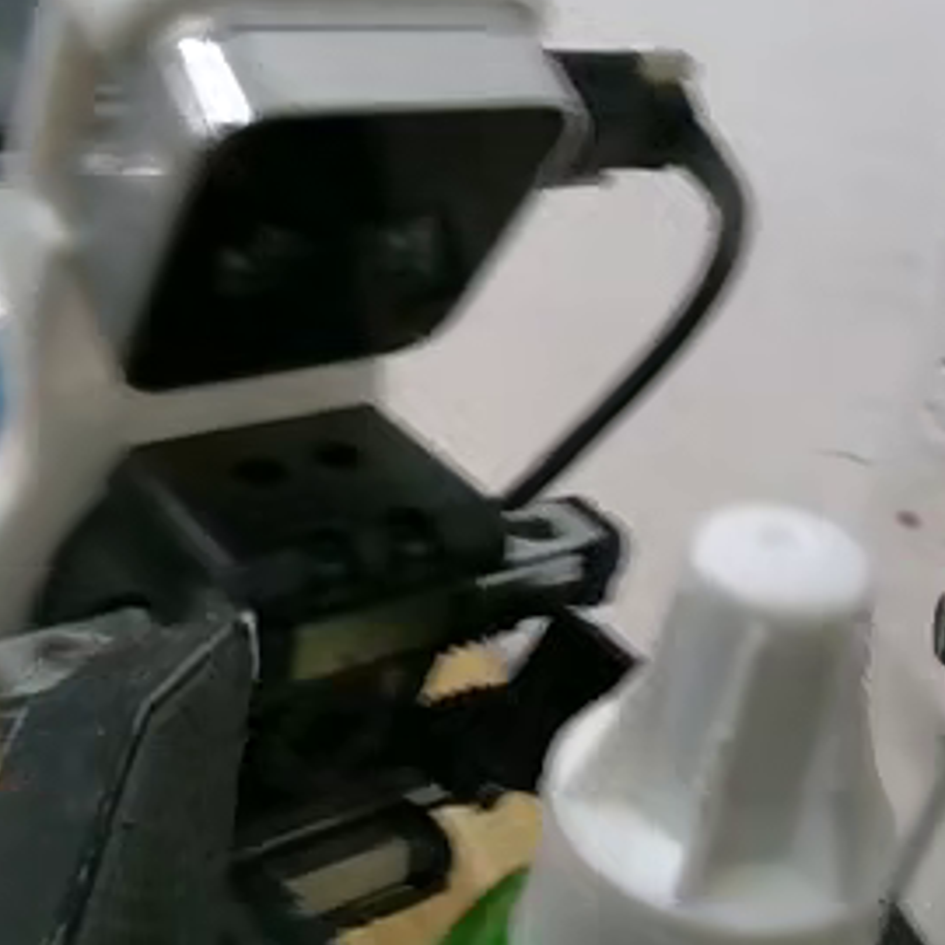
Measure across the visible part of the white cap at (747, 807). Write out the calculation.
Physical size: about 2.5 cm
Edge pixels: (547, 764), (892, 839)
Size in pixels = sqrt((892 - 547)^2 + (839 - 764)^2) = 353 px
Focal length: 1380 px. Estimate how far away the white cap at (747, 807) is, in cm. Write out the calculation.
Distance = focal length * physical size / size in pixels = 1380 * 2.5 / 353 = 9.8 cm
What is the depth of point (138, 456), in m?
0.163
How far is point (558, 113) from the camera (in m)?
0.141
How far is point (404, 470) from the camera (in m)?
0.172
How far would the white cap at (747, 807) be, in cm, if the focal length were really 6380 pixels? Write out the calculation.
Distance = focal length * physical size / size in pixels = 6380 * 2.5 / 353 = 45.2 cm
